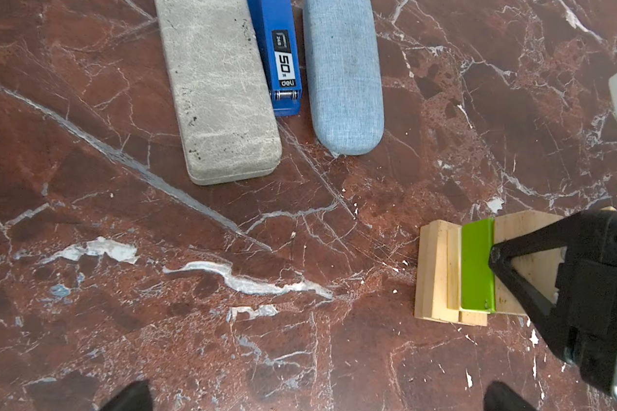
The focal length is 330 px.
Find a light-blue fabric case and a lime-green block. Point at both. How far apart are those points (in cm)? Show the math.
Light-blue fabric case: pixel (344, 74), depth ≈ 26.4 cm
Lime-green block: pixel (477, 279), depth ≈ 23.5 cm
Difference across the image ≈ 17.6 cm
Depth difference = 26.4 - 23.5 = 2.9 cm
Distance = √(difference across the image² + depth difference²) = √(17.6² + 2.9²) = 17.8 cm
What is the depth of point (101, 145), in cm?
23.7
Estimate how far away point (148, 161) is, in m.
0.244
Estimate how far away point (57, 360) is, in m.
0.205
